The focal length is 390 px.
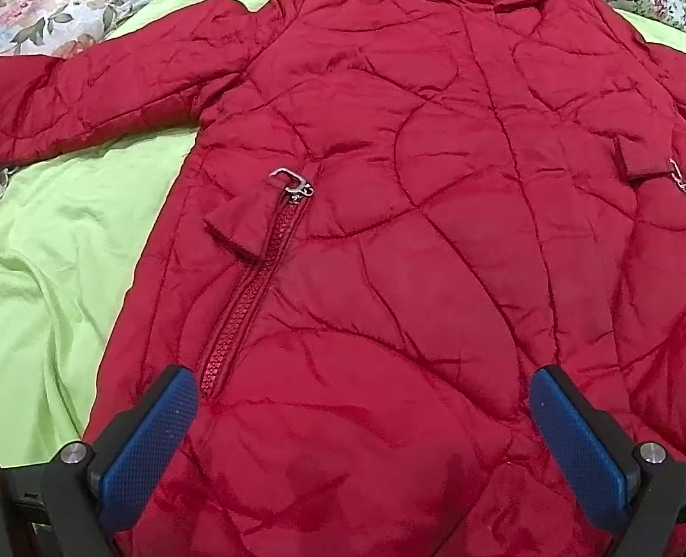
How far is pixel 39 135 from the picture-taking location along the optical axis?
1.020ft

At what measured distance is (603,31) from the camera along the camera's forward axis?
30.9cm

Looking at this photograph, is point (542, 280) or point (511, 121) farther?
point (511, 121)

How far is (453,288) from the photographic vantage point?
20.3cm

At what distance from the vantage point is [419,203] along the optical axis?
228 millimetres

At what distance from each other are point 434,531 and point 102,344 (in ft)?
0.738

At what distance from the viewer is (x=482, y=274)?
207 millimetres

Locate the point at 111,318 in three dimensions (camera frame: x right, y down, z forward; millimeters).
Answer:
(-155, 28, 232)

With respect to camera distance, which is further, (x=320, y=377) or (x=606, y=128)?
(x=606, y=128)

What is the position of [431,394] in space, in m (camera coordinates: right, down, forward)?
(0.041, 0.056, 0.179)

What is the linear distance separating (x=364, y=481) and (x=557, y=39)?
0.442 m

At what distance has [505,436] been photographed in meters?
0.171

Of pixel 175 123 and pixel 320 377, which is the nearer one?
pixel 320 377

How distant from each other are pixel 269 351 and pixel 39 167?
0.345 meters

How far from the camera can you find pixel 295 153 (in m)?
0.260

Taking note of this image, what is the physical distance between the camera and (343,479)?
0.156 meters

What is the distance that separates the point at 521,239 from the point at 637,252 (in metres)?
0.090

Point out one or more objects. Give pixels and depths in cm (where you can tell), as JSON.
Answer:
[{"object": "lime-green sheet", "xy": [9, 320]}, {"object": "red quilted coat", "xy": [401, 231], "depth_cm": 21.8}]
